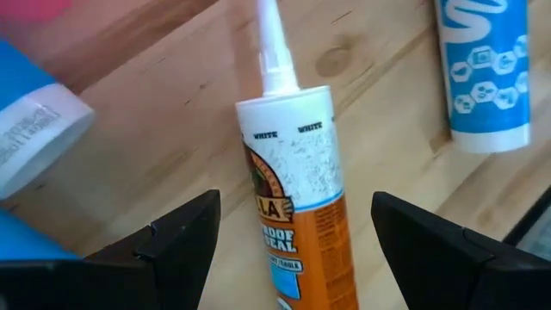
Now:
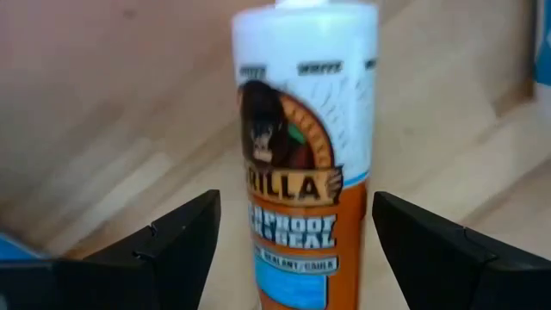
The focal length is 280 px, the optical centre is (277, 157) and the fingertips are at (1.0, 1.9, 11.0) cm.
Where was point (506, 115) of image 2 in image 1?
[438, 151]
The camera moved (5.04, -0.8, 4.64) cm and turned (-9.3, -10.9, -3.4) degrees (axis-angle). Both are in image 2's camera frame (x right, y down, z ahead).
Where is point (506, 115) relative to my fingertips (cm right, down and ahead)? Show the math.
Same point in image 1: (438, 151)
Lens distortion: small, but there's too little parallax to triangulate reliably
Depth ≈ 15.9 cm
Right of the camera ≈ 13.2 cm
Down from the camera ≈ -2.4 cm
Offset = (right, down, depth) − fingertips = (13.2, -2.4, 15.9) − (1.0, 1.9, 11.0) = (12.2, -4.3, 4.9) cm
Is that point where the fingertips would close? no
